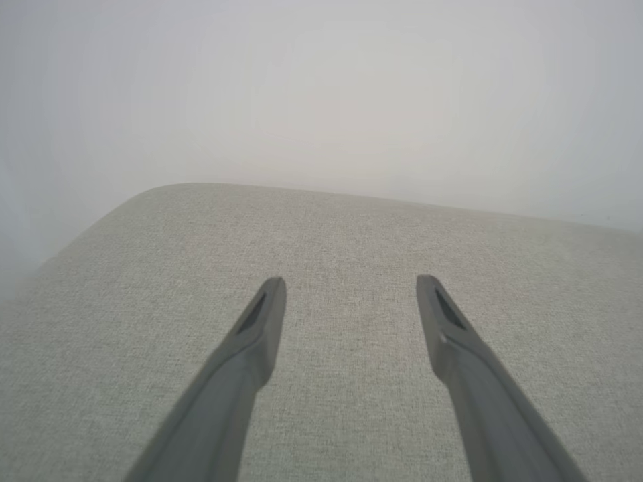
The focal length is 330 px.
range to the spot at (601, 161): 58.9 centimeters
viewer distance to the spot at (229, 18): 50.6 centimeters
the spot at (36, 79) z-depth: 57.9 centimeters
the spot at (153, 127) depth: 61.1 centimeters
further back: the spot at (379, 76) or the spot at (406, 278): The spot at (379, 76)
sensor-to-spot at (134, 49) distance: 54.1 centimeters
